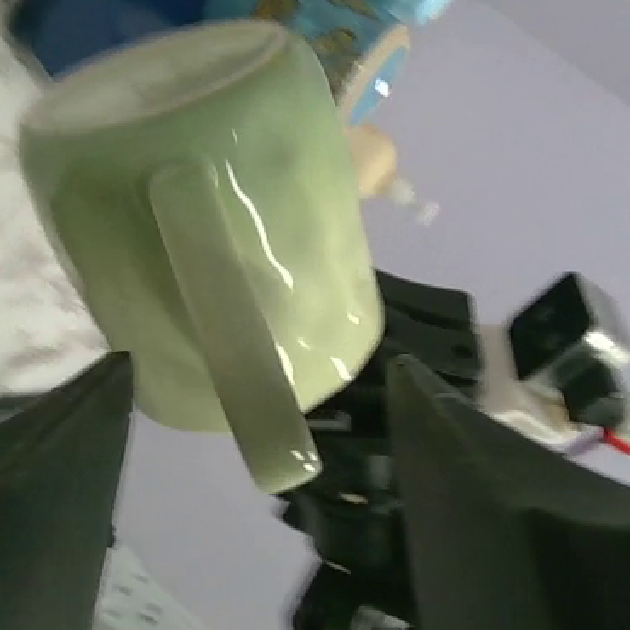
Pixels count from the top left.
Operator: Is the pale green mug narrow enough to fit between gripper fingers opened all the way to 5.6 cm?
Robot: No
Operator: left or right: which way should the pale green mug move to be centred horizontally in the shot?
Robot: Right
